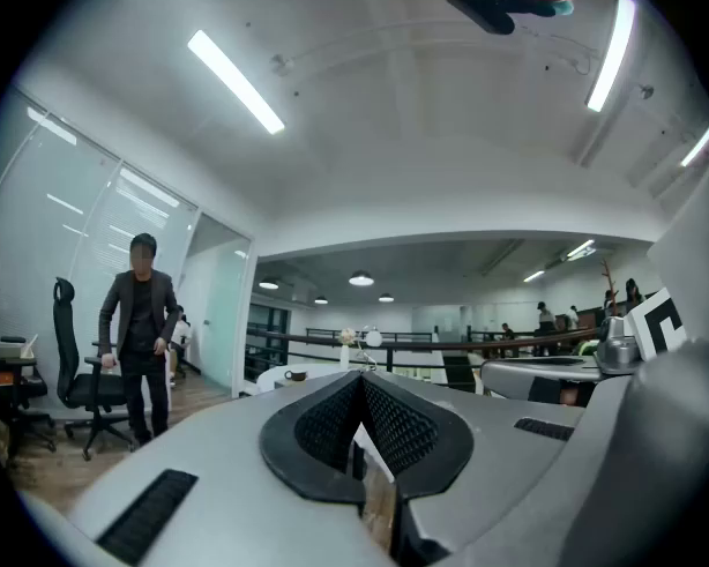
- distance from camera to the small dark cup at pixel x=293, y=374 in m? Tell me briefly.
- Roughly 0.9 metres from the viewpoint.
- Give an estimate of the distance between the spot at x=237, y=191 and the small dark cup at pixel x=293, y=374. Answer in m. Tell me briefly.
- Close to 2.5 metres.
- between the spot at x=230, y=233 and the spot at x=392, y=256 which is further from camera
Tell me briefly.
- The spot at x=392, y=256 is further away.
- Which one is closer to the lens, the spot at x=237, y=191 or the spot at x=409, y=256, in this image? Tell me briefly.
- The spot at x=237, y=191 is closest.
